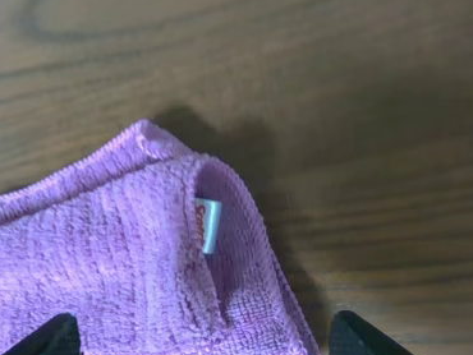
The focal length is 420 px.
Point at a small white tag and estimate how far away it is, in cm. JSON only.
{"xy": [207, 207], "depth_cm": 14.5}
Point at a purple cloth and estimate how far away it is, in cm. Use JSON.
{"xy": [77, 245], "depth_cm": 16.4}
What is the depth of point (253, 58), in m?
0.174
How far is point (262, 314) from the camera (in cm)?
13.6
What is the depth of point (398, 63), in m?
0.151
